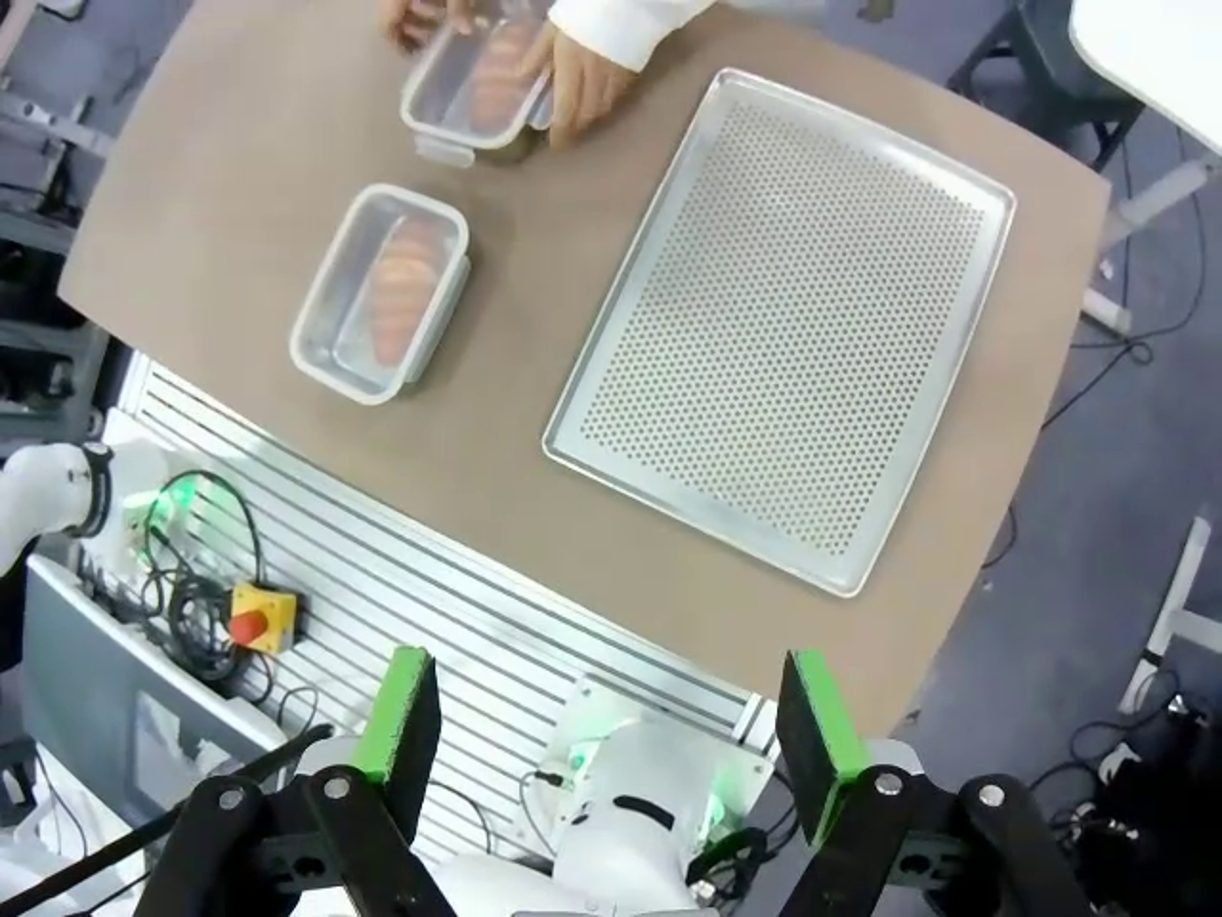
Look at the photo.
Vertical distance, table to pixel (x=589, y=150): 0 centimetres
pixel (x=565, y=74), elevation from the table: 8 centimetres
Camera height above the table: 60 centimetres
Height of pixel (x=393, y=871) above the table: 53 centimetres
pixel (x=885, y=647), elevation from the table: 0 centimetres
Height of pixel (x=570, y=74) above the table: 9 centimetres
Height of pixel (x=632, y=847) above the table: 12 centimetres
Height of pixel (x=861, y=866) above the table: 52 centimetres
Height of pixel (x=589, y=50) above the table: 10 centimetres
